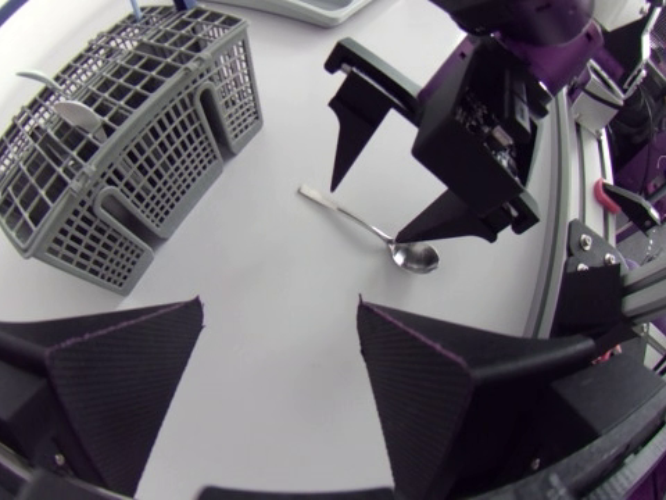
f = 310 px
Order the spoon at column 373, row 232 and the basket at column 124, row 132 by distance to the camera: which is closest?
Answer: the basket
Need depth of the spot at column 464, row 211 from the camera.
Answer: 18.1cm
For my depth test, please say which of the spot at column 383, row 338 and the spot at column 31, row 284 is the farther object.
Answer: the spot at column 31, row 284
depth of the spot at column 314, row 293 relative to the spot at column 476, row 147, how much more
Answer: 13.8cm
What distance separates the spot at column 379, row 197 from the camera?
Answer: 26.6cm
